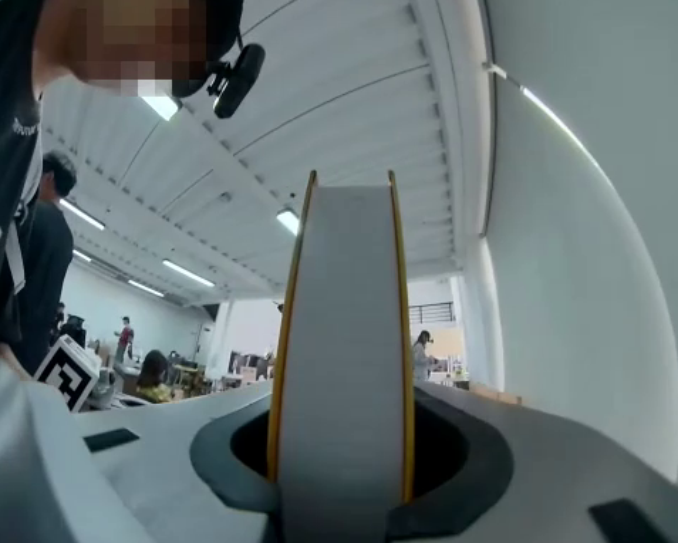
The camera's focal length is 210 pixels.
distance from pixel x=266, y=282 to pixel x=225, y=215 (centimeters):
215
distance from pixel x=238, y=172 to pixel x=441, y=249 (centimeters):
277
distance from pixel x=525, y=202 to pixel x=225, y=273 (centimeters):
488
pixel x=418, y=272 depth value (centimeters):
330
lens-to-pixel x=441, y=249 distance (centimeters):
296
